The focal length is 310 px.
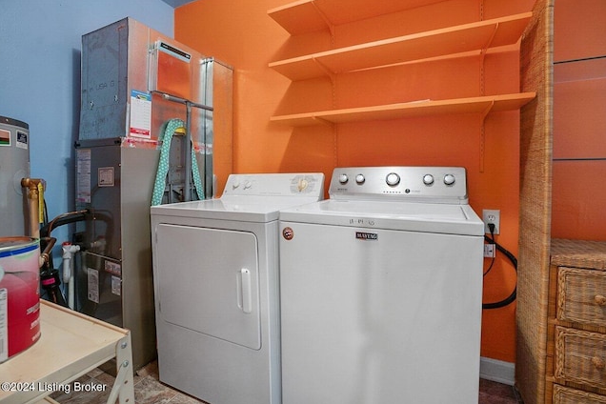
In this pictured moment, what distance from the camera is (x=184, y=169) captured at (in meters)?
2.03

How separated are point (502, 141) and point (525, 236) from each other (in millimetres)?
528

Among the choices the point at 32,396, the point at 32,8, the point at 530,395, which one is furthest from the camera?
the point at 32,8

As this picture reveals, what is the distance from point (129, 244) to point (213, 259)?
1.99ft

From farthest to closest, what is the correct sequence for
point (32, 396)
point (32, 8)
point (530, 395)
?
point (32, 8) → point (530, 395) → point (32, 396)

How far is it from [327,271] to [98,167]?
143 cm

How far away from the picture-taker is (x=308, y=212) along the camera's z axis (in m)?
1.33

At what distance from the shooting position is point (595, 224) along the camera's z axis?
4.95 feet

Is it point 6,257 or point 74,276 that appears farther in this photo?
point 74,276

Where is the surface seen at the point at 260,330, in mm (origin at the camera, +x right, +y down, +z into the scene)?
(-185, 560, 1354)

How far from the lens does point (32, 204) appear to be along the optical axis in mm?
1516

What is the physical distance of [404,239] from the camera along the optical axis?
1.13m

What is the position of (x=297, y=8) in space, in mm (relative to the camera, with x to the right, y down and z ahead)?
(-31, -1163, 1857)

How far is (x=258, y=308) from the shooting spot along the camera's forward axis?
4.42 ft

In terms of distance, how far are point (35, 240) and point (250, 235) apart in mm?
726

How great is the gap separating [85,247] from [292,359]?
56.0 inches

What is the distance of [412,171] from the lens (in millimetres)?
1695

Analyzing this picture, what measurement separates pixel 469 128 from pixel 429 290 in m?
1.08

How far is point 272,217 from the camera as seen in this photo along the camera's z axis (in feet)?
4.42

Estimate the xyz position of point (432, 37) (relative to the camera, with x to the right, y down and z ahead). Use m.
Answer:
(0.64, -0.82, 1.53)

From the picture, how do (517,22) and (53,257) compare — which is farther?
(53,257)

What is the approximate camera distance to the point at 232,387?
145 cm
